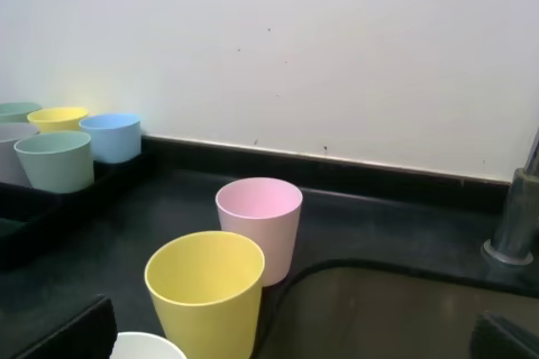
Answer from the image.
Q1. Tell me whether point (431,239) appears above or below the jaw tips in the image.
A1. Above.

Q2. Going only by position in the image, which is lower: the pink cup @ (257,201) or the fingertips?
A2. The fingertips.

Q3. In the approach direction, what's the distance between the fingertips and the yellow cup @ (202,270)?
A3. Approximately 14.7cm.

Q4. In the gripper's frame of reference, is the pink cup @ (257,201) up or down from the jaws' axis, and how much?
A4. Down 10.3cm.

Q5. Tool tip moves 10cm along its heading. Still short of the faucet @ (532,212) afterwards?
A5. Yes.

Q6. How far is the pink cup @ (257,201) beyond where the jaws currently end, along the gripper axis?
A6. Approximately 24.2cm.

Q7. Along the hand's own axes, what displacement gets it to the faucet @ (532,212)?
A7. Right 22.7cm, down 10.8cm and forward 23.4cm.

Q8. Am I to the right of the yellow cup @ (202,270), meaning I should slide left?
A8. Yes.

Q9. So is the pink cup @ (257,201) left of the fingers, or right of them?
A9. Left.

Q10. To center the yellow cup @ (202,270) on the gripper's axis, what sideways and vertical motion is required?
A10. Left 7.2cm and down 11.2cm.

